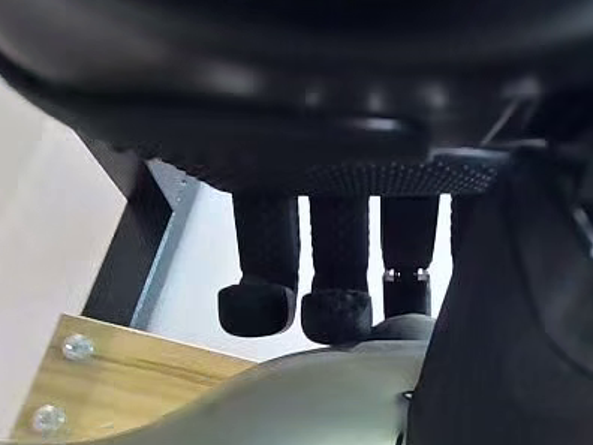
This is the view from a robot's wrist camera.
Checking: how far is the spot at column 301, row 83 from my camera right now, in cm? 5.1cm.
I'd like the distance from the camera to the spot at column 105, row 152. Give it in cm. 22.5cm.
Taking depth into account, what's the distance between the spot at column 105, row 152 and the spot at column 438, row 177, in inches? 7.5in.
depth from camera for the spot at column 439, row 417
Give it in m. 0.056m.
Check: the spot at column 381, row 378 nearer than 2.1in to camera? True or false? False.
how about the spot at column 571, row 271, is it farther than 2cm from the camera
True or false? True.
